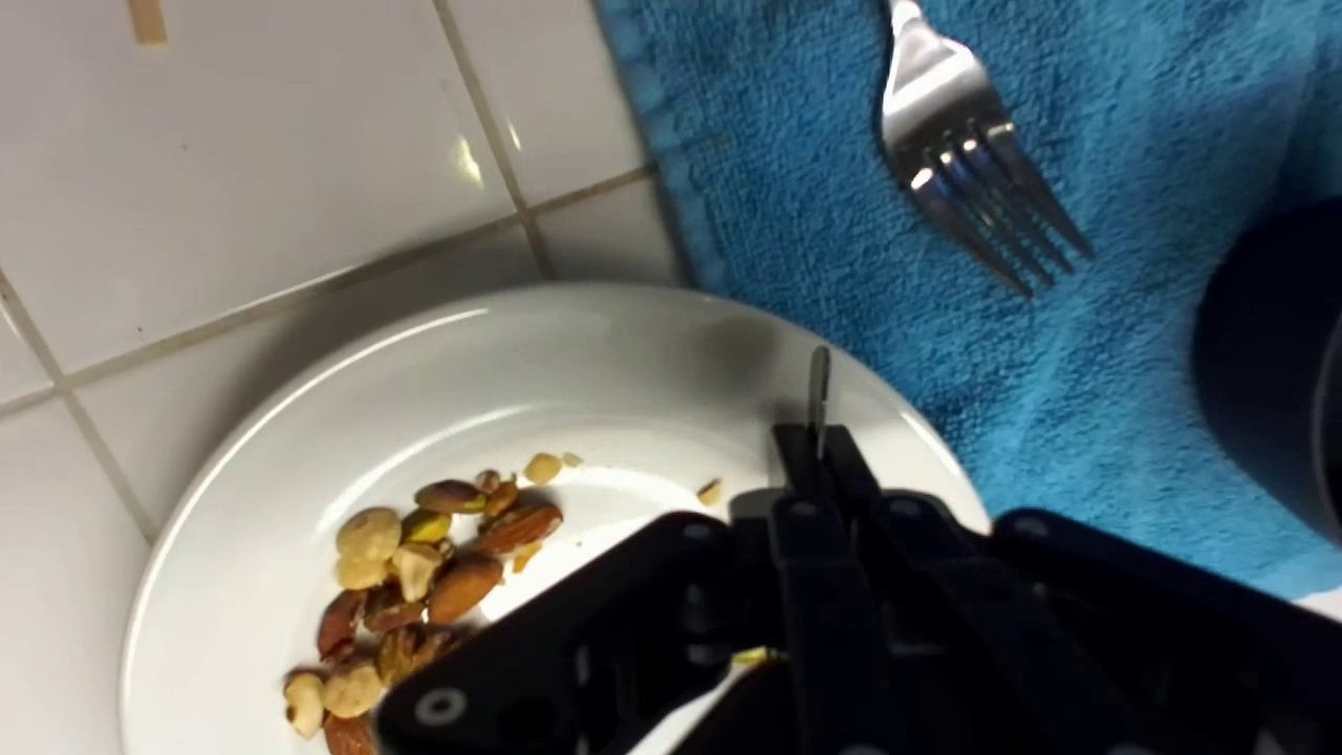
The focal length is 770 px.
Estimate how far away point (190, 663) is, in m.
0.17
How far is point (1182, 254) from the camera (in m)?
0.20
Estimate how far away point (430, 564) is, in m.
0.18
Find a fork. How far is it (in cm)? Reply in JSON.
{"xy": [967, 171], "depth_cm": 18.3}
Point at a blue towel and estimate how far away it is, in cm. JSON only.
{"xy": [1171, 95], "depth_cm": 19.0}
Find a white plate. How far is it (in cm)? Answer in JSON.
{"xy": [645, 379], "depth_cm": 17.2}
